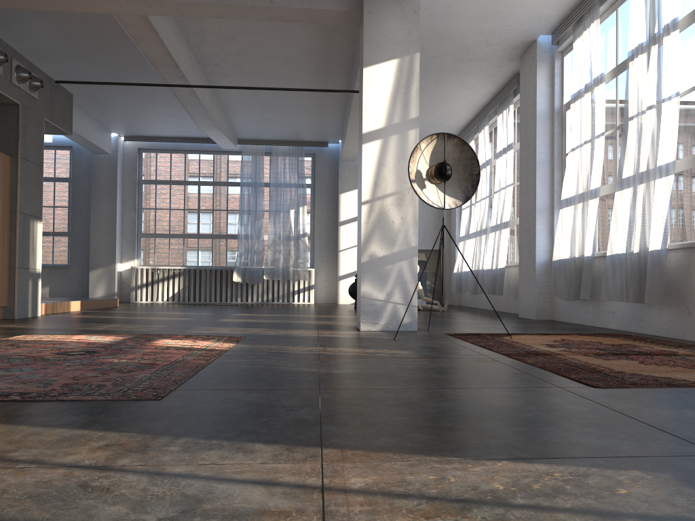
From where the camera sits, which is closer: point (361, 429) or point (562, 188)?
point (361, 429)

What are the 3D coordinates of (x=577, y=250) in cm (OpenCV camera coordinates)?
(249, -28, 731)

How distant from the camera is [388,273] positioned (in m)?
6.15

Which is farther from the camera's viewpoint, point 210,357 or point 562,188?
point 562,188

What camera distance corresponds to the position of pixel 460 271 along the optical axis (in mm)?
13058

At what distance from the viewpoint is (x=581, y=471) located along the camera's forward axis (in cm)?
151

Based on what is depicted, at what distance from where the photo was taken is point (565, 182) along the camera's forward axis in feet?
25.6

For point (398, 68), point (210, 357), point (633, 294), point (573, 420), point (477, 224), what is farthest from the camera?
point (477, 224)

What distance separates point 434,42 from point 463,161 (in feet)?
11.8

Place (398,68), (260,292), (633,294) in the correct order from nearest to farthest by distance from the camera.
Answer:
(633,294)
(398,68)
(260,292)

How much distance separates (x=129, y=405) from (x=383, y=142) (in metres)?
4.43

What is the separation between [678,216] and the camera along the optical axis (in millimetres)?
5698

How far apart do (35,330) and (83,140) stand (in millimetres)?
8138

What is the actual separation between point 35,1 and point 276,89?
338 cm

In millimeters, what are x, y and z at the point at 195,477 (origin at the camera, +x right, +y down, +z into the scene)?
(-424, 486, 1433)

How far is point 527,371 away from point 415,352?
1.04 m

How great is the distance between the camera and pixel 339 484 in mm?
1394

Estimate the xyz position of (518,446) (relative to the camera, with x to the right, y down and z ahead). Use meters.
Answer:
(0.42, 0.50, 1.74)

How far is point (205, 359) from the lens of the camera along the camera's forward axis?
363 cm

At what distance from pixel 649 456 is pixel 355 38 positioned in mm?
7944

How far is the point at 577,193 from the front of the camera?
24.7ft

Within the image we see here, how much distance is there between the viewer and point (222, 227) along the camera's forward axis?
14732mm

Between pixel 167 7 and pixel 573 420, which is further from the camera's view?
pixel 167 7
